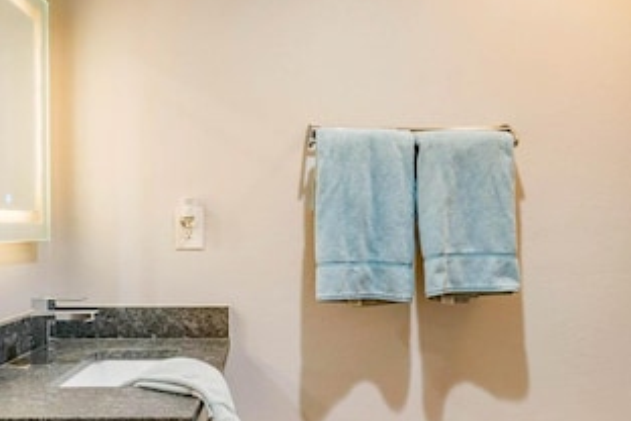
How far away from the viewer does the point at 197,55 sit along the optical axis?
2.36 m

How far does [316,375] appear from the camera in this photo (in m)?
2.35

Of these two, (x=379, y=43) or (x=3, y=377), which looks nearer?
(x=3, y=377)

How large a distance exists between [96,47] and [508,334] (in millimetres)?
1555

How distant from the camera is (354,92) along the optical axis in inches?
94.0

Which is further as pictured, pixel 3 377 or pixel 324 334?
pixel 324 334

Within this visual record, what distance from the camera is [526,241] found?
2.41m

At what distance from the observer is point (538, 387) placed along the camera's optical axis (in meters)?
2.39

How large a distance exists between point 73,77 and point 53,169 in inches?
11.3

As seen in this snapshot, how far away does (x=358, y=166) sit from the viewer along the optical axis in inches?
88.3

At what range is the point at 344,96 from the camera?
2386mm

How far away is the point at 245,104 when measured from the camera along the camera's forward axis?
2.37m

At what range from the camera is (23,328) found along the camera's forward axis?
204 cm

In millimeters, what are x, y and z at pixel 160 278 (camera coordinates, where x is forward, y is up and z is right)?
(2346, -210, -480)

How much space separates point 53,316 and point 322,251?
78cm

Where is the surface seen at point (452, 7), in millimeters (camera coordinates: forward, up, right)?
(2406, 626, 419)

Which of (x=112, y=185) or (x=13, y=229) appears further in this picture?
(x=112, y=185)

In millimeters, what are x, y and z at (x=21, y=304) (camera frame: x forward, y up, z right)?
(2070, -259, -810)

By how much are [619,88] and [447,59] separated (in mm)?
543

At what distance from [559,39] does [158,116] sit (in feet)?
4.14

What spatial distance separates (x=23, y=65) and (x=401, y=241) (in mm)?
1150
